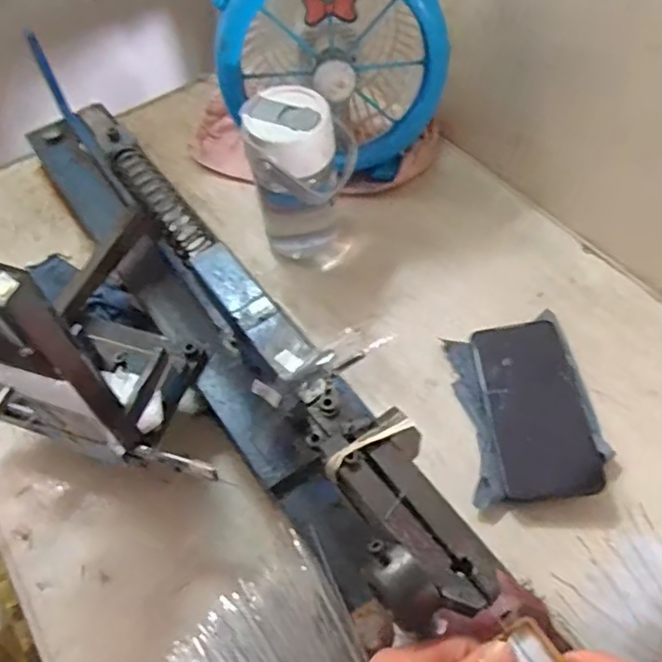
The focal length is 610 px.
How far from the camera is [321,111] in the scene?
533 millimetres

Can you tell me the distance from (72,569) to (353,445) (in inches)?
11.22

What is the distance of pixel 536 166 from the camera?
0.642 m

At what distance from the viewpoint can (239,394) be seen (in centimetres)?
49.7

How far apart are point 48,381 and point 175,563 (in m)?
0.205

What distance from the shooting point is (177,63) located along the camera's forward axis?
1233mm

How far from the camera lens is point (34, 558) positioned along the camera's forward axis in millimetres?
488

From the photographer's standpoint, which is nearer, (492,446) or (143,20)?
(492,446)

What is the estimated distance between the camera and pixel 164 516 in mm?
497

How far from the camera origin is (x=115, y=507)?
508 millimetres

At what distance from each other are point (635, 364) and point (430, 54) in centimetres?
35.6

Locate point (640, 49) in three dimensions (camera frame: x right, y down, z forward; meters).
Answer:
(0.250, -0.228, 0.493)

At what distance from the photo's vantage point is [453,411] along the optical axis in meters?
0.534

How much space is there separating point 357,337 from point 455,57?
43.3 centimetres

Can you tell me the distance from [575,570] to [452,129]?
1.591ft

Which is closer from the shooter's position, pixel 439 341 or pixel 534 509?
pixel 534 509

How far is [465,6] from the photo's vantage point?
24.49 inches

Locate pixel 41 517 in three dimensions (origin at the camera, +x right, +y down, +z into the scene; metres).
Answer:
(-0.245, 0.158, 0.515)

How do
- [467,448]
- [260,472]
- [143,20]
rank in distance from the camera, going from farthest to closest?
[143,20], [467,448], [260,472]

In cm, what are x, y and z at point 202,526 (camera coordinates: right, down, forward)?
(-10.3, 15.8, 49.0)

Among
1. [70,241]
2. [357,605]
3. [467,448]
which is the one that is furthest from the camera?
[70,241]

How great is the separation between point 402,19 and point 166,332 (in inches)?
17.24

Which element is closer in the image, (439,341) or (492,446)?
(492,446)
